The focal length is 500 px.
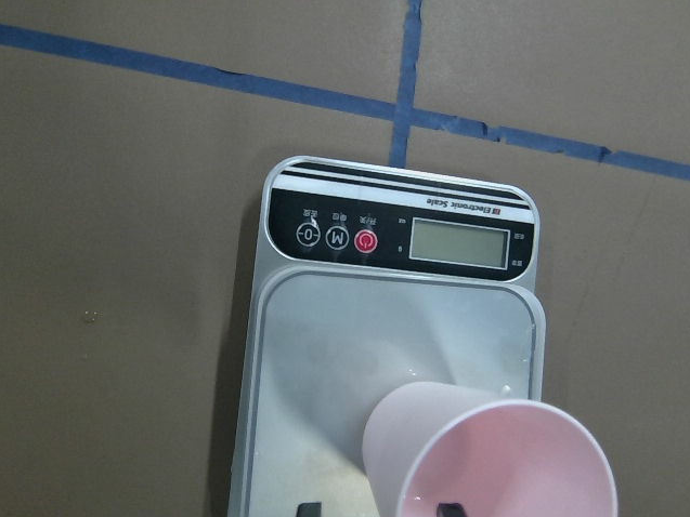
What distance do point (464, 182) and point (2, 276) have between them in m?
0.231

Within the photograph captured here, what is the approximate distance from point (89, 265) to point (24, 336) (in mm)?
45

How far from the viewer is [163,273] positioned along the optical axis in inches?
9.96

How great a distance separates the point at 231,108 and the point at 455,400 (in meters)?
0.180

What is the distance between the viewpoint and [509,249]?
0.268 metres

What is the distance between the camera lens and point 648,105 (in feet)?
1.022

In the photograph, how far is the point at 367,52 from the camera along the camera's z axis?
10.89 inches

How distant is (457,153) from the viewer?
0.938 ft

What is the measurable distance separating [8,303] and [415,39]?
25.0 cm

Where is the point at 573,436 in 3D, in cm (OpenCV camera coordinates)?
(8.8, 6.9, 19.4)

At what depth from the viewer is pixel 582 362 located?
299 mm

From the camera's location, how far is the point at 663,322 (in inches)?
12.23

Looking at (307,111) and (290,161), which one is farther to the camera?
(307,111)

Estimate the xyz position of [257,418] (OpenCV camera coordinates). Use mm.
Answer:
(-40, 73, 230)

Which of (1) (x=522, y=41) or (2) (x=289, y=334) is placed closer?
(2) (x=289, y=334)

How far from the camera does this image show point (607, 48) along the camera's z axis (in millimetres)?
306

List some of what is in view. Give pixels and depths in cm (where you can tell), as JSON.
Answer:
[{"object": "cup", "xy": [486, 459]}, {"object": "scale", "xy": [324, 366], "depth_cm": 23.7}]

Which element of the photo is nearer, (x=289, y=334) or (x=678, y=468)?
(x=289, y=334)
